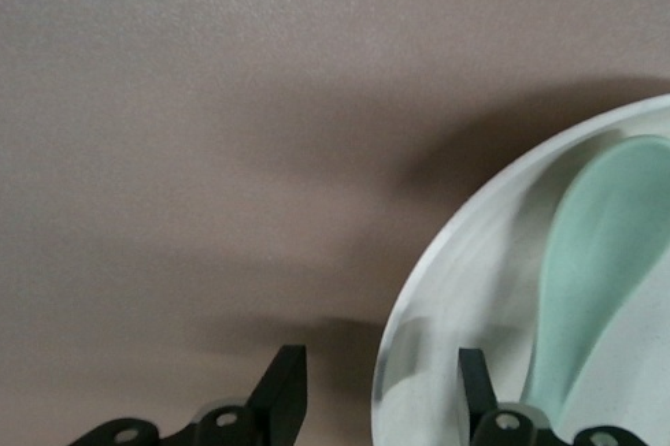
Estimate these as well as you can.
the spoon at pixel (621, 211) longest visible dimension:
7 cm
